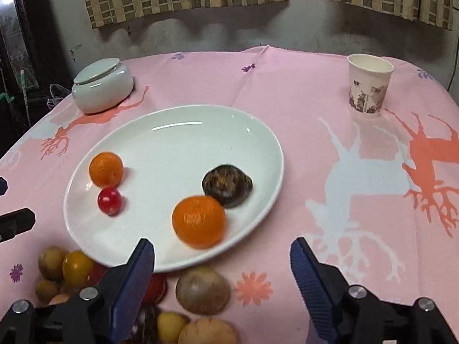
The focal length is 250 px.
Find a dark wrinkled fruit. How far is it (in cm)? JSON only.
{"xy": [225, 183], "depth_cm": 24.2}
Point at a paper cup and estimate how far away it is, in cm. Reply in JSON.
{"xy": [370, 73], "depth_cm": 27.6}
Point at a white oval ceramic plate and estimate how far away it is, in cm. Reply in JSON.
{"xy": [168, 149], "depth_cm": 33.2}
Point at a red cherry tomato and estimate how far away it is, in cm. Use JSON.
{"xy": [108, 200], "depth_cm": 25.3}
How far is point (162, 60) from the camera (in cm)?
59.4
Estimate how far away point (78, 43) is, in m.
1.15
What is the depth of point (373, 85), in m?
0.29
